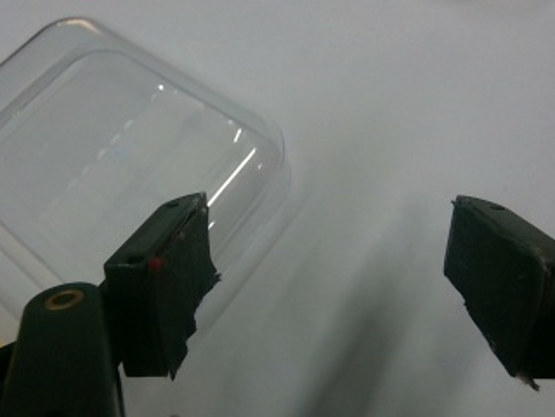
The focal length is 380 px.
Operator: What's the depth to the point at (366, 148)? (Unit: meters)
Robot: 0.152 meters
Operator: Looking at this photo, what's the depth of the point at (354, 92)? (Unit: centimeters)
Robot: 16.3 centimeters
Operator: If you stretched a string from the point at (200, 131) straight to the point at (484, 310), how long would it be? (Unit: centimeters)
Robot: 12.9 centimeters
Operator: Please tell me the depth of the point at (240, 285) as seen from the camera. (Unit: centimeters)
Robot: 13.8 centimeters
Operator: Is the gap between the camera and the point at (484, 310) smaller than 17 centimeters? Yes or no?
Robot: yes
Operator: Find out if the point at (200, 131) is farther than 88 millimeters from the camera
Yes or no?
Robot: yes
